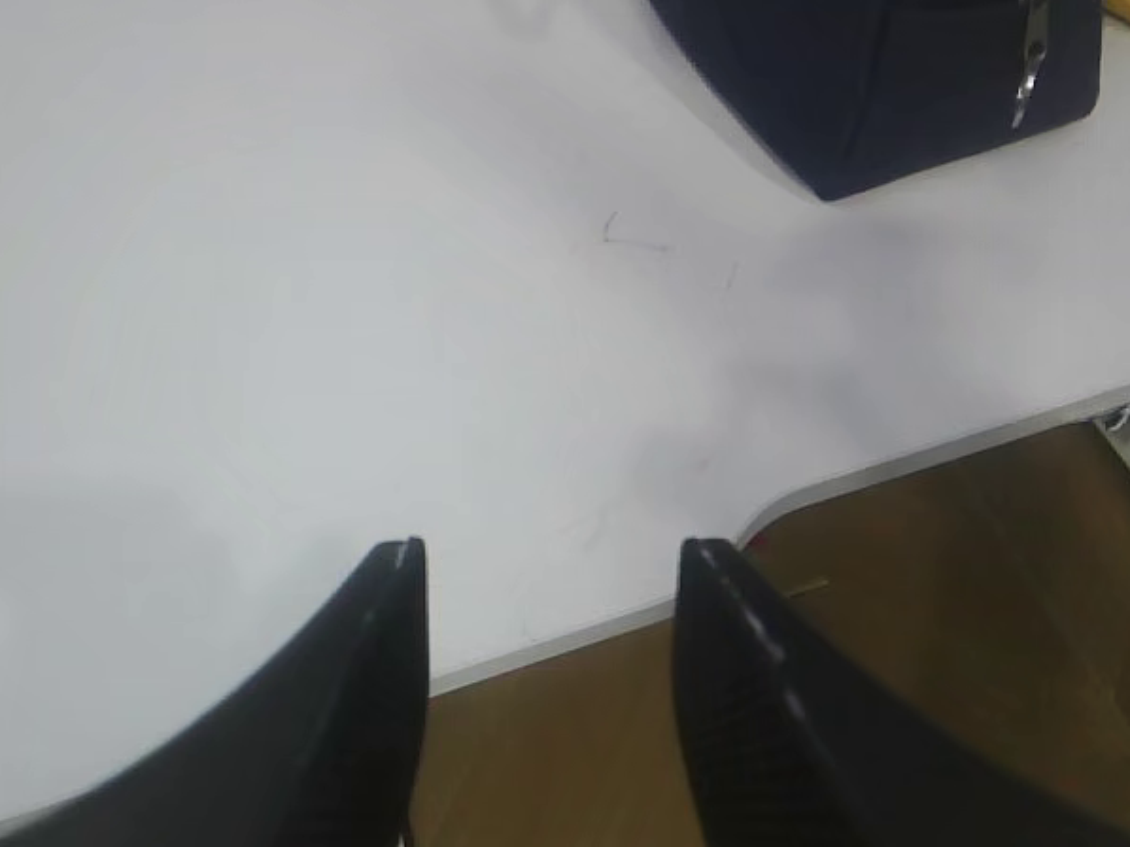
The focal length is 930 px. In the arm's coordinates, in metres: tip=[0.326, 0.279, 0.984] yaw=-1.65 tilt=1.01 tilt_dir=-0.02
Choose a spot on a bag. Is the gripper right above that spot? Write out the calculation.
Bag: pixel (879, 61)
Going straight down, the gripper lands: below the picture
Error right in the picture ~ 0.126 m
Error up in the picture ~ 0.282 m
Picture right, in the arm's axes = (cos(yaw), sin(yaw)) = (cos(-1.65), sin(-1.65)) = (-0.079, -0.997)
Picture up, in the arm's axes = (-sin(yaw), cos(yaw)) = (0.997, -0.079)
Move = error right * picture right + error up * picture up = 0.126 * (-0.079, -0.997) + 0.282 * (0.997, -0.079) = (0.271, -0.148) m
Goal = tip + move = (0.326, 0.279) + (0.271, -0.148) = (0.597, 0.131) m
Distance to move = sqrt(0.271**2 + (-0.148)**2) = 0.309 m
Lined up (within 0.02 m)? 0.309 >= 0.02, so no
